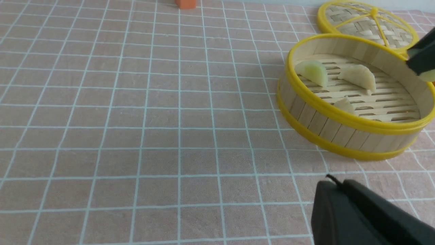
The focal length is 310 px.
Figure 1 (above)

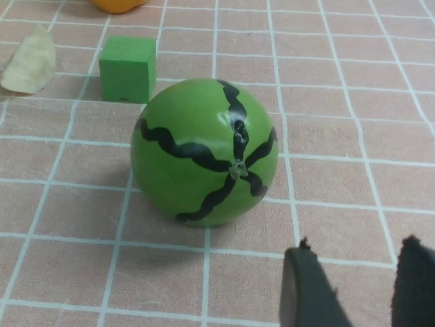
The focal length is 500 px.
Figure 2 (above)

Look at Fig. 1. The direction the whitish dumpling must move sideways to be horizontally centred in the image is left.
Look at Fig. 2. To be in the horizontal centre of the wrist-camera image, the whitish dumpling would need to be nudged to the right.
